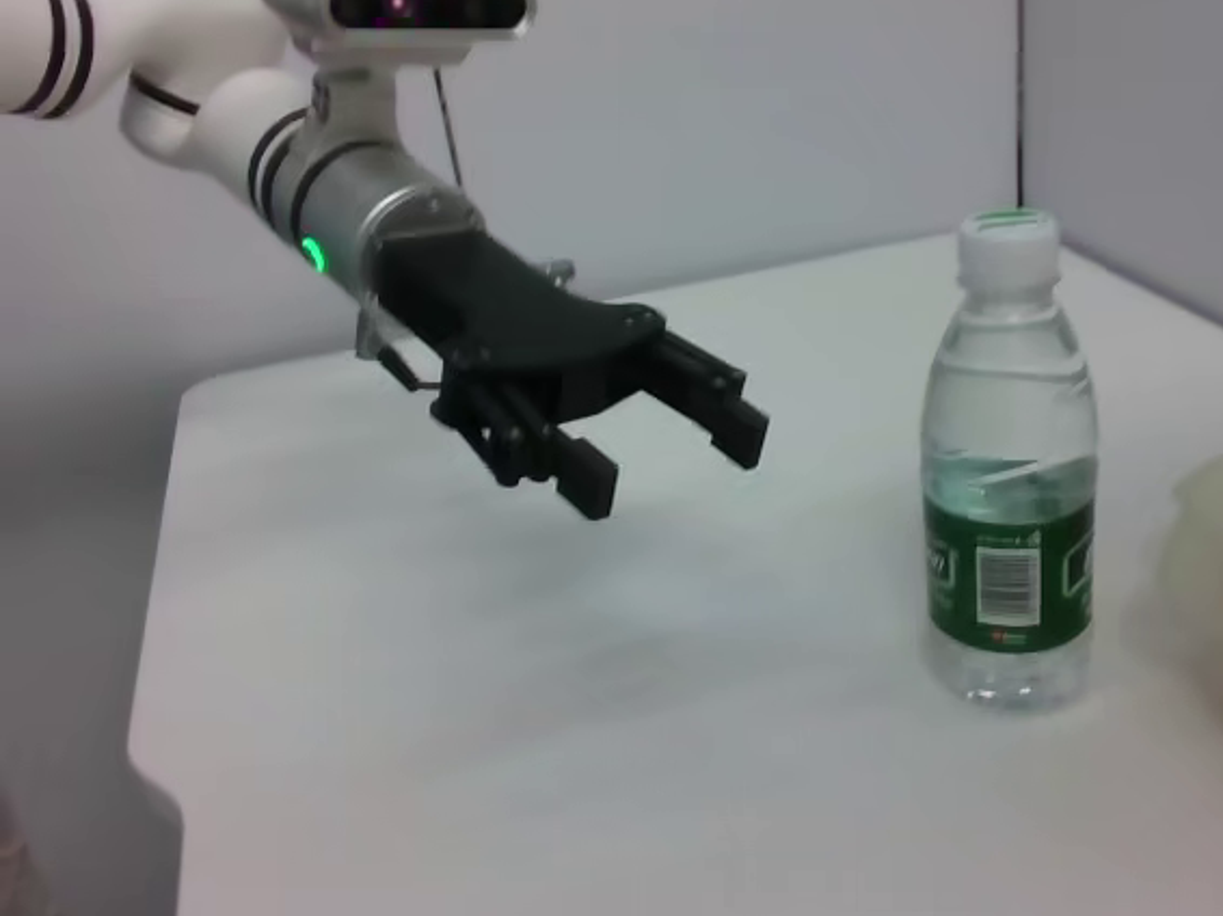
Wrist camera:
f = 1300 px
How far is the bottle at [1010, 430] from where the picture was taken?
It's roughly 44.1 centimetres from the lens.
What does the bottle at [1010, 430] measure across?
Somewhere near 5.8 centimetres.
